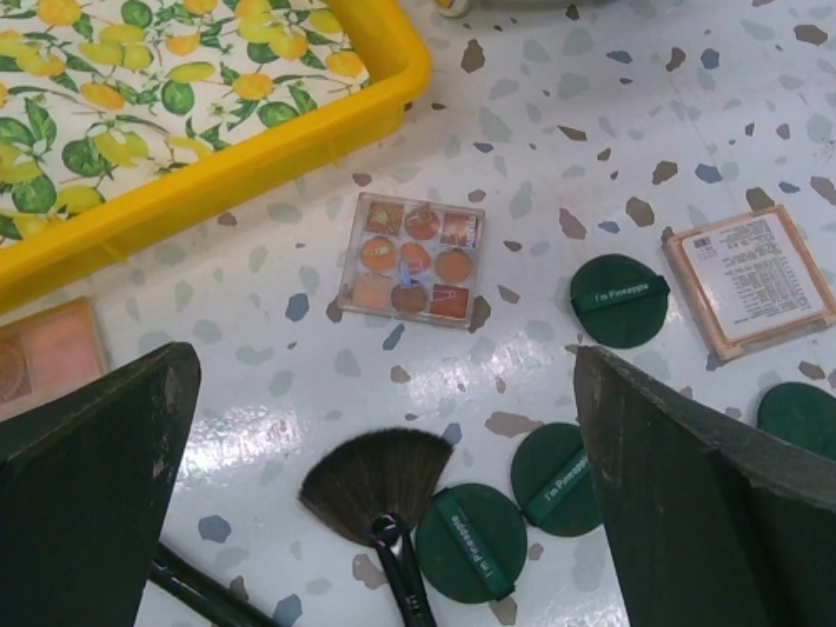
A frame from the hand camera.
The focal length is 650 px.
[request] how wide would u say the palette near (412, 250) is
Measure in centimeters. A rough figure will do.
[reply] Roughly 7 centimeters.
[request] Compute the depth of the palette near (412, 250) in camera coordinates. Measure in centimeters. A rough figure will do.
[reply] Around 35 centimeters.
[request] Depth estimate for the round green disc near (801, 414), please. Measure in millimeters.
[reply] Approximately 324 millimeters.
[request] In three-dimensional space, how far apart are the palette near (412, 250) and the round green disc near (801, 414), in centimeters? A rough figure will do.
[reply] Close to 21 centimeters.
